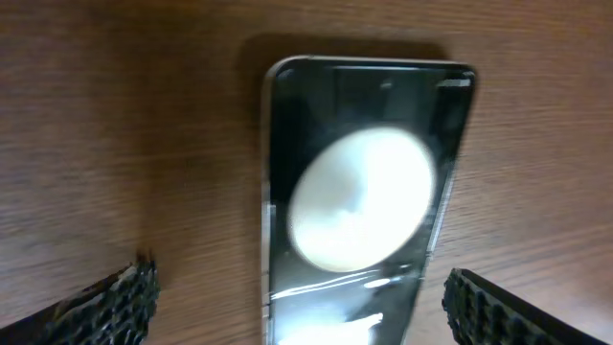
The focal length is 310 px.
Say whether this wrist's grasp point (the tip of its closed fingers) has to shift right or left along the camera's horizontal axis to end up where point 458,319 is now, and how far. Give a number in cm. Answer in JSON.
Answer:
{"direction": "right", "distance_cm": 4.7}

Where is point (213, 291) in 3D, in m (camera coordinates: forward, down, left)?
(0.110, 0.042, 0.033)

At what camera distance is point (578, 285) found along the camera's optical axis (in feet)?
0.730

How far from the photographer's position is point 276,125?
0.084m

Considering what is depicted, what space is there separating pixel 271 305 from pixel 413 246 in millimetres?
58

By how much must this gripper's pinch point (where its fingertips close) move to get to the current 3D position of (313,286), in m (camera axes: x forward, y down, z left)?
(0.017, 0.007, -0.003)

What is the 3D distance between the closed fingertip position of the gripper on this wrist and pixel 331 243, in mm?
17

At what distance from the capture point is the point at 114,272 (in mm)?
94

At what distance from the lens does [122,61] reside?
7.4 centimetres

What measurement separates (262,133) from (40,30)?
5.5 centimetres

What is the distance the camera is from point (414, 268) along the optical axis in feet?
0.421

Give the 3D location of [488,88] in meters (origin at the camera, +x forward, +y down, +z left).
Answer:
(0.120, -0.033, -0.070)

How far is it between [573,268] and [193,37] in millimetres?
266

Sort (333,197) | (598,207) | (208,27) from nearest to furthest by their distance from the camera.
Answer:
(208,27), (333,197), (598,207)

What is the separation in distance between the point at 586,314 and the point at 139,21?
1.171ft

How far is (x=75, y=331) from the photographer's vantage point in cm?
6.3

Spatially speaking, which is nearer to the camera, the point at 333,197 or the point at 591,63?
the point at 333,197

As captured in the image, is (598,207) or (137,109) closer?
(137,109)

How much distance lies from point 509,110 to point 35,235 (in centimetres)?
16.9

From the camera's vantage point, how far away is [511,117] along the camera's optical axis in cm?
13.1

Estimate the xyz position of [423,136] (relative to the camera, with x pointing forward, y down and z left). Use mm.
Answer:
(101, -12, -38)

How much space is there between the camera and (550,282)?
204 millimetres

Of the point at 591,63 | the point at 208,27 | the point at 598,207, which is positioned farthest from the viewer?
the point at 598,207

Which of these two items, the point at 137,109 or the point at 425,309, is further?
the point at 425,309

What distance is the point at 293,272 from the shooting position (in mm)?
107

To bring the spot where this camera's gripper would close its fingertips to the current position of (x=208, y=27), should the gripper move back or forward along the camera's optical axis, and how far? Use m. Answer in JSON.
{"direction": "back", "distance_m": 0.018}

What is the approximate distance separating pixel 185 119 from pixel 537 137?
0.493 feet
